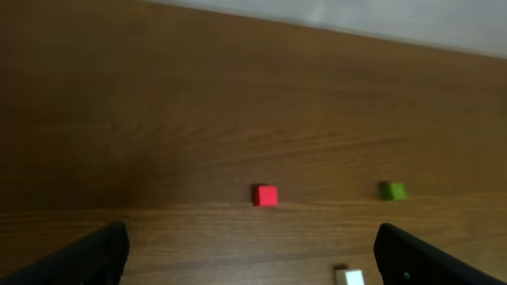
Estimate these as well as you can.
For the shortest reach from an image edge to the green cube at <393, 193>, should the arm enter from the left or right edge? right
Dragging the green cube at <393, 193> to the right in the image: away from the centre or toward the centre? away from the centre
